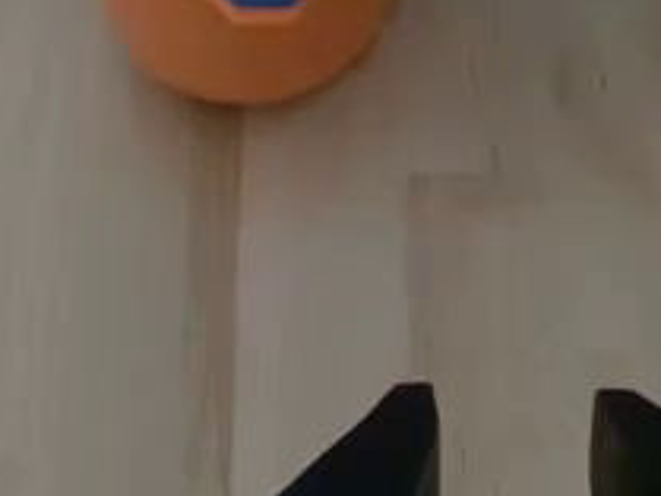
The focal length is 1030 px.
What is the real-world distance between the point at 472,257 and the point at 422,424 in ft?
0.634

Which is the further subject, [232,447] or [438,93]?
[438,93]

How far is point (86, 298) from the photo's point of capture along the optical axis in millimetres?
284

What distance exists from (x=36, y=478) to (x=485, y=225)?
0.448ft

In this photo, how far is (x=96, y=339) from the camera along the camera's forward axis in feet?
0.917

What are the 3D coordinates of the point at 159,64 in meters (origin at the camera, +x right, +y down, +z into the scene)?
(-0.045, -0.049, 0.284)

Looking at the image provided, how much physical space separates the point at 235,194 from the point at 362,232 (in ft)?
0.123

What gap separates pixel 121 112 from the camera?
0.306m

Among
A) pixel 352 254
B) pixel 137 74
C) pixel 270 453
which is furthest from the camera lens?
pixel 137 74

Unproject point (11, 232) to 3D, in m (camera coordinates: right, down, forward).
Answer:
(-0.087, -0.004, 0.292)

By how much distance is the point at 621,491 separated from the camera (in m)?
0.093

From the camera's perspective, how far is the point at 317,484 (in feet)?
0.262

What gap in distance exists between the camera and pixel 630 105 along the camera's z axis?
302 millimetres

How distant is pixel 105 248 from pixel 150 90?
51 millimetres

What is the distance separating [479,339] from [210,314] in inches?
2.87

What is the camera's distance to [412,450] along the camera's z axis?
0.286 ft

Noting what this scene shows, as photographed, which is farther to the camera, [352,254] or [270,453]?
[352,254]

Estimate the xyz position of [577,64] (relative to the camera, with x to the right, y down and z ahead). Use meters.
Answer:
(0.076, -0.056, 0.309)

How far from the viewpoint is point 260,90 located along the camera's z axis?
287 mm

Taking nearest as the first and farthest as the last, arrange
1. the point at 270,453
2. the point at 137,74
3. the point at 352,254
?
the point at 270,453 < the point at 352,254 < the point at 137,74

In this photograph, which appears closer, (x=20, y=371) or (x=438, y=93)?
(x=20, y=371)

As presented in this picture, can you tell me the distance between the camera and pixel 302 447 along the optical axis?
26.6 cm

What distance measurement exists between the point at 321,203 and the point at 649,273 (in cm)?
9.5
